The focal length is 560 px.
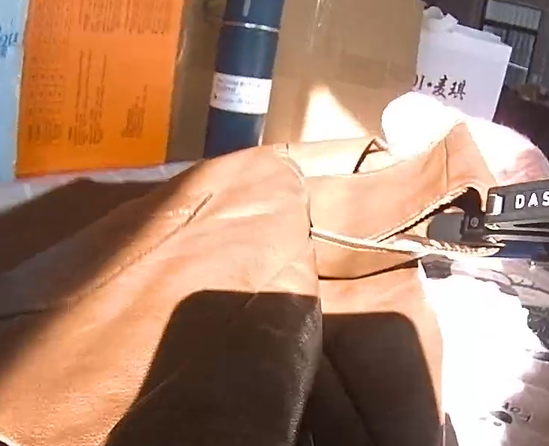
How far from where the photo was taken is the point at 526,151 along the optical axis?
56.2 cm

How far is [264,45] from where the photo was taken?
0.583 meters

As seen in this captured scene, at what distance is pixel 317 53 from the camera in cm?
72.2

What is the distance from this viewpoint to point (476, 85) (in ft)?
3.089

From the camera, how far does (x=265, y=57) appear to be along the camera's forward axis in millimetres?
588

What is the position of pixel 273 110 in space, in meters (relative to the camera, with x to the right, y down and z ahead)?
(-0.002, -0.146, 0.712)

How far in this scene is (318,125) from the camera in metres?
0.766

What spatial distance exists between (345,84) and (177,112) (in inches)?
10.26

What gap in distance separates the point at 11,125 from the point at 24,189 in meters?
0.062

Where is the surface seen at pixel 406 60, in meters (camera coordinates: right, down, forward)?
(0.198, -0.255, 0.823)

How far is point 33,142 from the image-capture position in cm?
52.3

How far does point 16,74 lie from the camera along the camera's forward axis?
1.449 feet

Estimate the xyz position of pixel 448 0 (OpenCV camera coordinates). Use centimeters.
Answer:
(192.2, -258.1, 580.3)

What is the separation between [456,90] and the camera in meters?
0.948

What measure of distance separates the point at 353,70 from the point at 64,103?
40.6cm

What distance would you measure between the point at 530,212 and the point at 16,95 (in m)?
0.419
